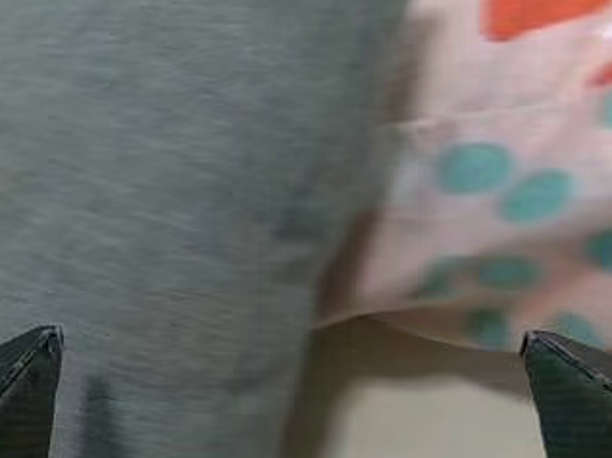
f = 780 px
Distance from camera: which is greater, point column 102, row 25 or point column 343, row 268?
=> Point column 343, row 268.
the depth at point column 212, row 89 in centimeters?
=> 14.9 centimeters.
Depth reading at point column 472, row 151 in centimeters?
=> 17.1 centimeters.
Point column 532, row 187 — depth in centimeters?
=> 16.9 centimeters.
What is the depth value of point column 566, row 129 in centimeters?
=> 16.3 centimeters.
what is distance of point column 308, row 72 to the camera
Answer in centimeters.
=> 15.8 centimeters.
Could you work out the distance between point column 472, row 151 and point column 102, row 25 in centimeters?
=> 8.1 centimeters.
